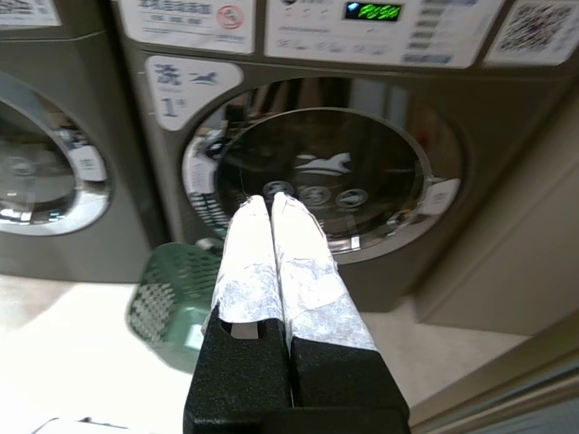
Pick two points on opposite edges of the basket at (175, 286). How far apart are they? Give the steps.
Real span: about 28.0 cm
Endpoints: (156, 353), (188, 244)
Span in pixels = sqrt((188 - 156)^2 + (353 - 244)^2) = 114 px
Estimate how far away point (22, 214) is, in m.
1.048
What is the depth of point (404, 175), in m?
0.792
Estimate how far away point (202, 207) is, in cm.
92.2
